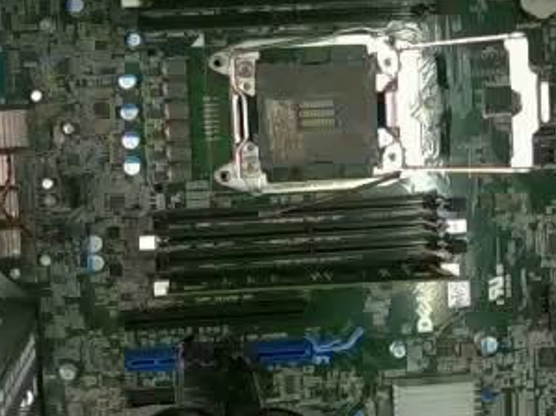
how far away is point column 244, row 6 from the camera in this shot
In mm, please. ~351 millimeters
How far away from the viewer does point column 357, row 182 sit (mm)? ~370 millimeters
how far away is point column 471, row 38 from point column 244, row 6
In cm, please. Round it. ~11 centimeters
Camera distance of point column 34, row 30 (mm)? ~337 millimeters
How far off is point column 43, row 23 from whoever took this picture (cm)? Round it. ~34 centimeters
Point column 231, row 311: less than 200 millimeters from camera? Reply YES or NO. NO
